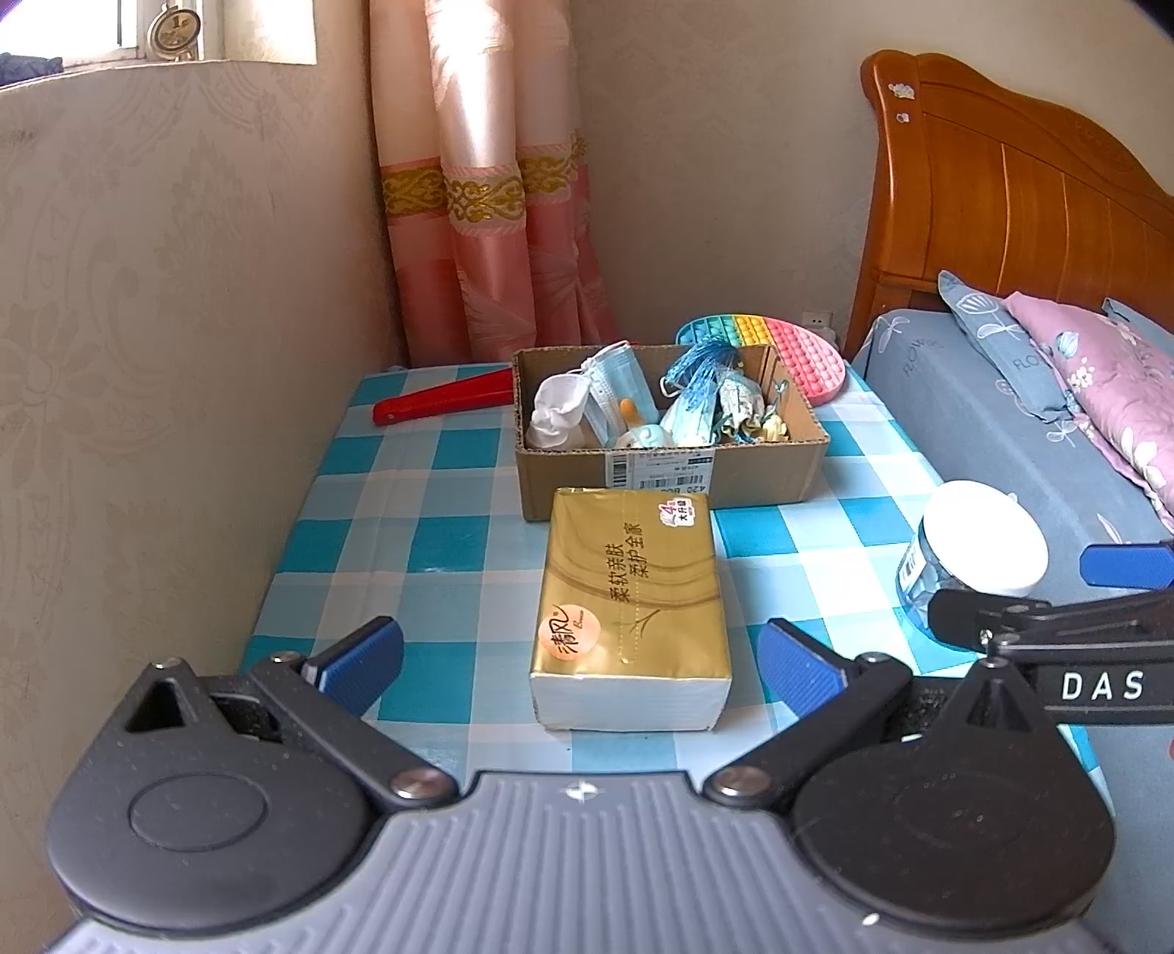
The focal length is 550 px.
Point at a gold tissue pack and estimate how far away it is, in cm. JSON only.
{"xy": [629, 643], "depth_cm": 25.2}
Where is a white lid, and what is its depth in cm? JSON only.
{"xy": [984, 538], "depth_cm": 28.0}
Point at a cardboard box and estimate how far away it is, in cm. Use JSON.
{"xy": [748, 475], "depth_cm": 38.4}
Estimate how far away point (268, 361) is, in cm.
36.7
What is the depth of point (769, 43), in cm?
81.0
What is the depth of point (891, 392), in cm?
100.3
